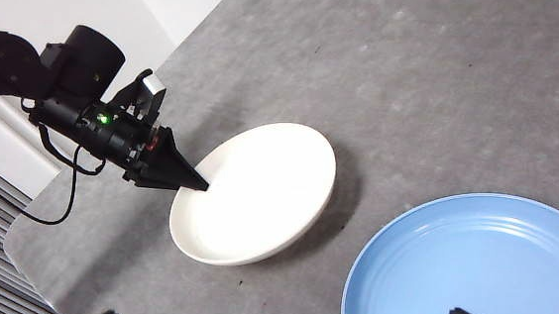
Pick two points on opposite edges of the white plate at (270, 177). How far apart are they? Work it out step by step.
True size ≈ 18.8 cm
Edges: (189, 255), (320, 133)
Size in pixels = sqrt((320 - 189)^2 + (255 - 133)^2) = 179 px
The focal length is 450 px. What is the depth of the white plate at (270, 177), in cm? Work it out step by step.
Depth = focal length * true size / size in pixels = 450 * 18.8 / 179 = 47.3 cm
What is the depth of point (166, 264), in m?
0.526
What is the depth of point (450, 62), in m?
0.513
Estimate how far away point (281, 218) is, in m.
0.469
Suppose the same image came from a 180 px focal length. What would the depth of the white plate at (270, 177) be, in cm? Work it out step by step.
Depth = focal length * true size / size in pixels = 180 * 18.8 / 179 = 18.9 cm
